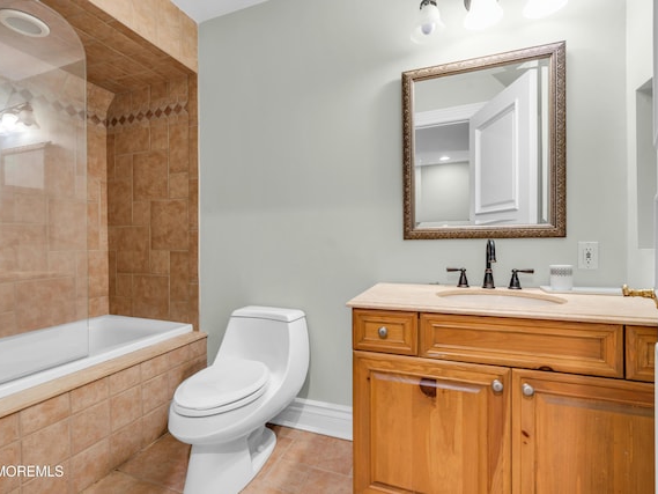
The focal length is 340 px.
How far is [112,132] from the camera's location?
97.7 inches

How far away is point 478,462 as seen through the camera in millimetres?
1137

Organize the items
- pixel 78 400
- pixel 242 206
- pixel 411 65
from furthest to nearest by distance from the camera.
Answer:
pixel 242 206 → pixel 411 65 → pixel 78 400

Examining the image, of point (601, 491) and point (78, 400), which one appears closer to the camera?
point (601, 491)

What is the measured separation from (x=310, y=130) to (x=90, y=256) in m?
1.84

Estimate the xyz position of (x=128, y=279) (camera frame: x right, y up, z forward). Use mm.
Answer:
(-1449, -234, 2444)

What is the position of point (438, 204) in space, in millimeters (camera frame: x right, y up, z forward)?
(531, 208, 1688)

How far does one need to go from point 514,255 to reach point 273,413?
4.40 ft

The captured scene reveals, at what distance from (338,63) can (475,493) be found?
198 centimetres

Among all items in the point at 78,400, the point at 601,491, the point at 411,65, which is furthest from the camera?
the point at 411,65

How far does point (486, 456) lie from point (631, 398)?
44cm

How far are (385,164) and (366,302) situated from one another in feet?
2.68

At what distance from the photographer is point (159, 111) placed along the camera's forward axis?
91.0 inches

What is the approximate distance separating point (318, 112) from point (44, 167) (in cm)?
159

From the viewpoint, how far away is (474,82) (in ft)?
5.29

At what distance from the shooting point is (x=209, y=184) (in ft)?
7.12

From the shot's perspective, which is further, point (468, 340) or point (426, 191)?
point (426, 191)

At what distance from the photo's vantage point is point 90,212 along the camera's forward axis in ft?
7.95

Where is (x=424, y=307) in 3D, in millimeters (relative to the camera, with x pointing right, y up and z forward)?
(334, -210, 1213)

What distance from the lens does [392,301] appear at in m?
1.30

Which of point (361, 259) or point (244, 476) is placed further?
point (361, 259)

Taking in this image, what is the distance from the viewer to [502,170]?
1.59 m

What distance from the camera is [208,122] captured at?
2.17 metres
